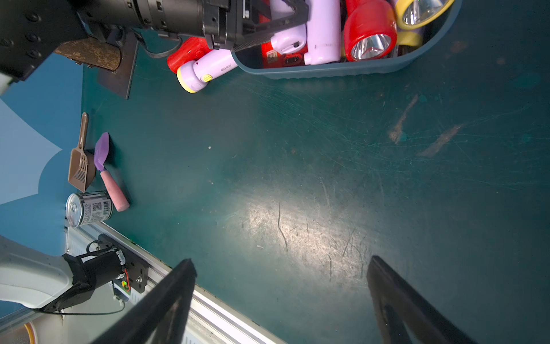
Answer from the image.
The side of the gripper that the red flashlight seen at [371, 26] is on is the right.
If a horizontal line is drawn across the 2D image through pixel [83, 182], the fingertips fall below it.
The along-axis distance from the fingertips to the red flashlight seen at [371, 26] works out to 0.138 m.
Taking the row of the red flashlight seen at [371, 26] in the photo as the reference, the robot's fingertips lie below it.
